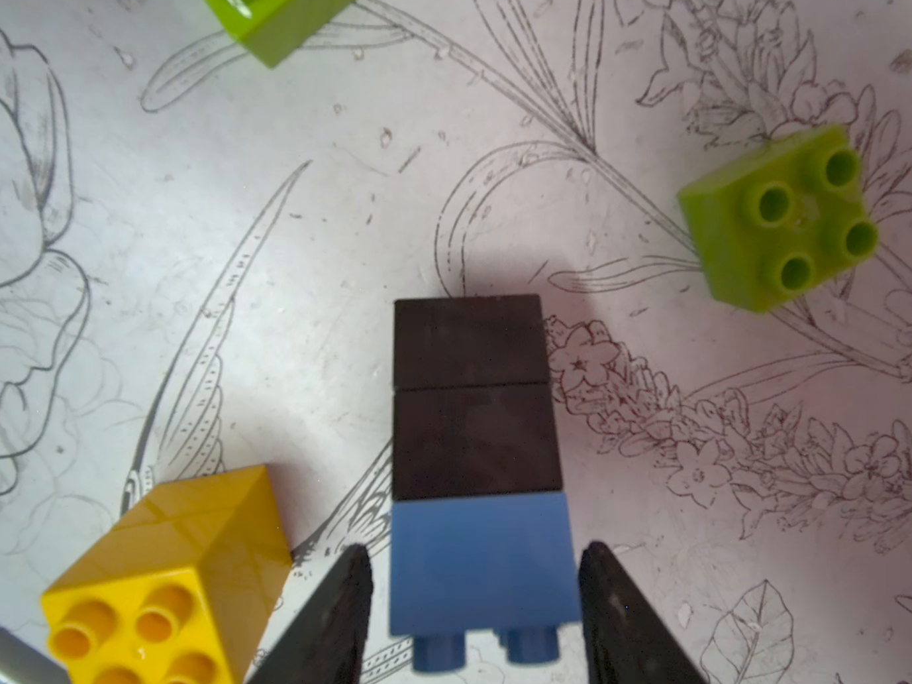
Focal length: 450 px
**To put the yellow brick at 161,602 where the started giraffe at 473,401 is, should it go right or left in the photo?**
Right.

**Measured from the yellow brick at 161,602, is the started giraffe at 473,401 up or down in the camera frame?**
Up.

